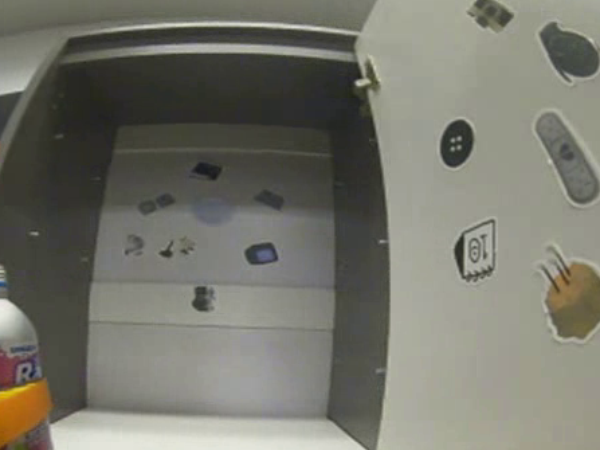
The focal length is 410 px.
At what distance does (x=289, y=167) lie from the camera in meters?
0.719

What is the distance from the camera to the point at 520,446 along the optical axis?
0.500ft

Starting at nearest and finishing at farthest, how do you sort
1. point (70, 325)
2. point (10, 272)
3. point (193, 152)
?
point (10, 272) < point (70, 325) < point (193, 152)

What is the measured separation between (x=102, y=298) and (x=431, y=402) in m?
0.540

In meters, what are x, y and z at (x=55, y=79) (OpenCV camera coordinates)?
(-0.284, -0.251, 0.421)

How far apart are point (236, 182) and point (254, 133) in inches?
4.72

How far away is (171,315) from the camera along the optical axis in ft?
1.982

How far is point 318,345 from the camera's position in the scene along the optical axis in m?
0.624

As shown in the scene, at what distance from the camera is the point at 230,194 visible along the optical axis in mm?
686

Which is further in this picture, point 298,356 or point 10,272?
point 298,356

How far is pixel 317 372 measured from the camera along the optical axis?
60.9cm

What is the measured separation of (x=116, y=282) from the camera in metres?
0.607

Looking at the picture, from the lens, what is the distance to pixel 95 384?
0.546 metres

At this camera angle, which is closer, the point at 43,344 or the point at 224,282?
the point at 43,344

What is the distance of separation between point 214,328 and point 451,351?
0.445m

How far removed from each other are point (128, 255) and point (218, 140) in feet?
0.935

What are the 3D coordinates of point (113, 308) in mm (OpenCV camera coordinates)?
(-298, 141, 593)

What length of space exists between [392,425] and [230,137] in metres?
0.598

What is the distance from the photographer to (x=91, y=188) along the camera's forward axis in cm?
59.4

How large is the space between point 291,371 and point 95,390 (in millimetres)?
325

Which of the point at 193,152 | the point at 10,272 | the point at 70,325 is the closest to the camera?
the point at 10,272

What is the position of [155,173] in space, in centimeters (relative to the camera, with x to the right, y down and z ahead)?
(-24.2, -11.3, 68.0)

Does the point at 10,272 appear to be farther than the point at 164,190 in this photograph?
No
